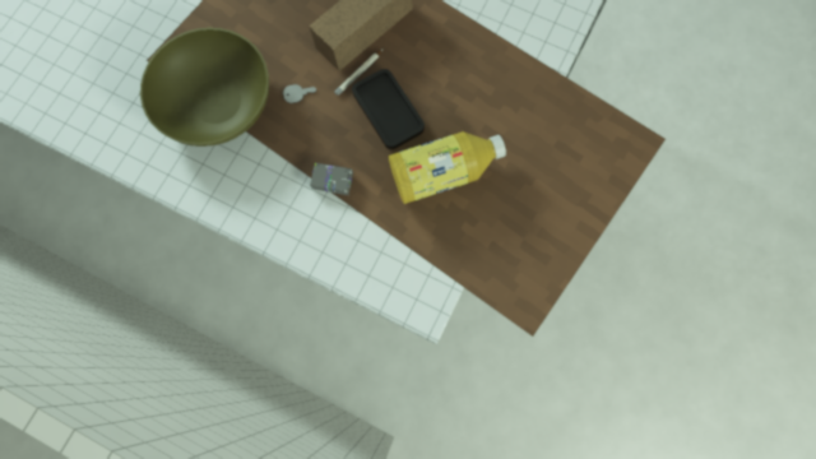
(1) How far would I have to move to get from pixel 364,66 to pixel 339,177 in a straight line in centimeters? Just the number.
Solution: 17.9
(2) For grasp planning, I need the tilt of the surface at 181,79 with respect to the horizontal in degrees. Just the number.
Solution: 35
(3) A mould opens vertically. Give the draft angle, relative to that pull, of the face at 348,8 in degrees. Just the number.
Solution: 90
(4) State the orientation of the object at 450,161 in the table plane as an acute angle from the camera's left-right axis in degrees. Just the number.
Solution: 19
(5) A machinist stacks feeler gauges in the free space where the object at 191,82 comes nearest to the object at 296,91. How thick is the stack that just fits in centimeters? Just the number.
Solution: 3.0
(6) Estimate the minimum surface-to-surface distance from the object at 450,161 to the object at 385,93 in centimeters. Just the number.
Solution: 2.6
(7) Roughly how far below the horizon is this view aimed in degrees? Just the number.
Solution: 76
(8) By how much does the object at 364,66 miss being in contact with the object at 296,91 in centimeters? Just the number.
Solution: 2.7
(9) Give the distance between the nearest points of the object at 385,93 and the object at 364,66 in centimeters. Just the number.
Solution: 0.9
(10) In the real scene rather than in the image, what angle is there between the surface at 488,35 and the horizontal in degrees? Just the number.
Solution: 0
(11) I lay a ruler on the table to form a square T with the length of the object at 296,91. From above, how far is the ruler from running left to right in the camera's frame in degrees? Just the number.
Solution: 82
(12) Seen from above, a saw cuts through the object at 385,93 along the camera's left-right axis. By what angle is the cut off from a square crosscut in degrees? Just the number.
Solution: 27
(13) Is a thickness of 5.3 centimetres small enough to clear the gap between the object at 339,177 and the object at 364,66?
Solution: Yes
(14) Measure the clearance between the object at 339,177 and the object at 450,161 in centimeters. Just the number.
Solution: 5.3
